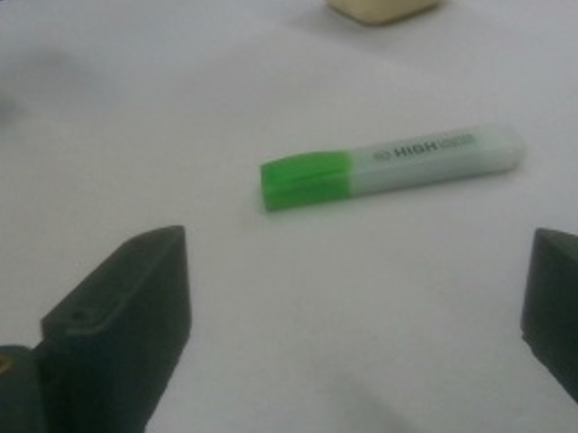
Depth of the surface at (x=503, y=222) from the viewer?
I'd say 20.7 cm.
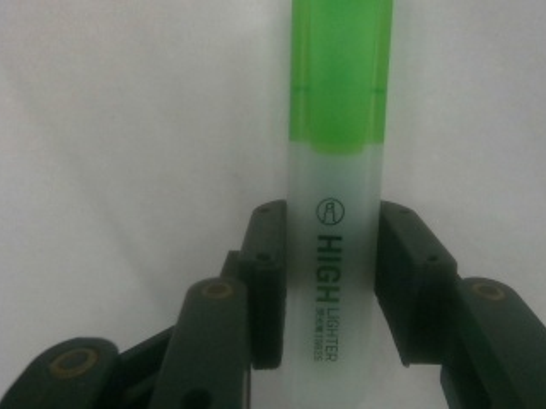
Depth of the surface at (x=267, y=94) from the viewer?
I'd say 11.7 cm.
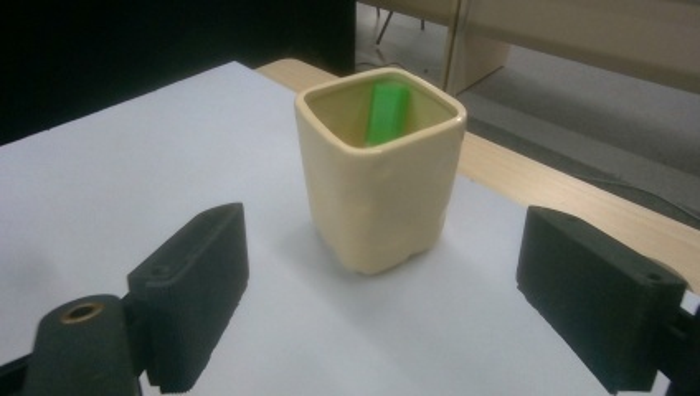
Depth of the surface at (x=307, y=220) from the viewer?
I'd say 30.5 cm.
